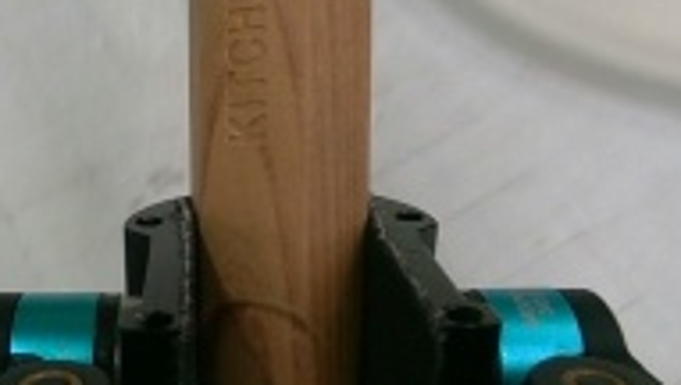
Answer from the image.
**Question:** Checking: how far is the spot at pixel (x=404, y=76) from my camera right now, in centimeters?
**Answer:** 21.4 centimeters

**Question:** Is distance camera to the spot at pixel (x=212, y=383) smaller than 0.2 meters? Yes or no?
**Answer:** yes

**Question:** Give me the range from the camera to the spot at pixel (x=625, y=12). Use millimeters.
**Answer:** 211 millimeters

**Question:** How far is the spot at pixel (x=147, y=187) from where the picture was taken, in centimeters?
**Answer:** 19.1 centimeters

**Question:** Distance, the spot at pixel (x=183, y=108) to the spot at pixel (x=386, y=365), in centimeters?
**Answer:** 12.9 centimeters

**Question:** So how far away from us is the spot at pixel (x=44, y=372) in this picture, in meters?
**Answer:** 0.067 meters

